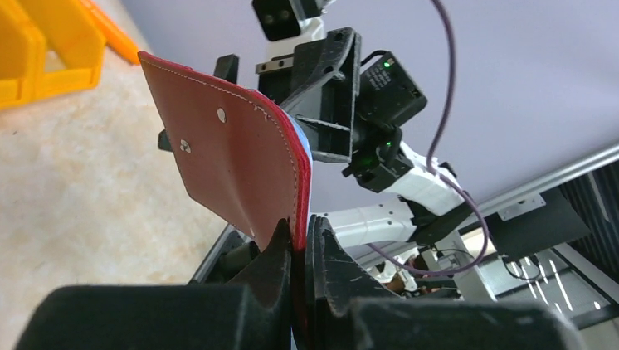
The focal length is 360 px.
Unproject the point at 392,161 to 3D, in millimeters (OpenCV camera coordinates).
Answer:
(94, -15, 407)

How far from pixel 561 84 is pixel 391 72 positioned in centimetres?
61.7

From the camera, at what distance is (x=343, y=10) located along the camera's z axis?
0.73 metres

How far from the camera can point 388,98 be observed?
34.8 centimetres

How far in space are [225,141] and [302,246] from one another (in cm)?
7.5

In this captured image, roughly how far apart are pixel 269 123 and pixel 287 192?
0.085 ft

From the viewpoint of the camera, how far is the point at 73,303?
0.03 meters

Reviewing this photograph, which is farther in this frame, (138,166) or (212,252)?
(212,252)

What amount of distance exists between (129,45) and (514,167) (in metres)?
0.83

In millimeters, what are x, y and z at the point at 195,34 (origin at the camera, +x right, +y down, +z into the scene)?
(-246, -303, 770)

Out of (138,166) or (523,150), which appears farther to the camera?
(523,150)

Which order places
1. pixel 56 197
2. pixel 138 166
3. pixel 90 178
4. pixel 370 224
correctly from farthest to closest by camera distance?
1. pixel 370 224
2. pixel 138 166
3. pixel 90 178
4. pixel 56 197

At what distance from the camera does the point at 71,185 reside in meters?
0.40

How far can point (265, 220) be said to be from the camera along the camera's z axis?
0.16 m

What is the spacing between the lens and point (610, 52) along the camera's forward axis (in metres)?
0.72

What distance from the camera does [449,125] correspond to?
793 millimetres

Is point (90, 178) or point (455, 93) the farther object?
point (455, 93)

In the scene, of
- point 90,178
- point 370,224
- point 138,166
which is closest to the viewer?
point 90,178

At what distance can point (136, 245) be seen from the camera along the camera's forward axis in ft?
1.46

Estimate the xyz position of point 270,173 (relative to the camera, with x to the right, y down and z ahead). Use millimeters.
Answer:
(-15, 0, 142)

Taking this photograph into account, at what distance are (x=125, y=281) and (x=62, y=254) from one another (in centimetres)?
7.8

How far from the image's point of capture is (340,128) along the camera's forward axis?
259 millimetres

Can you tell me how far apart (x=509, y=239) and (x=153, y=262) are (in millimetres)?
876
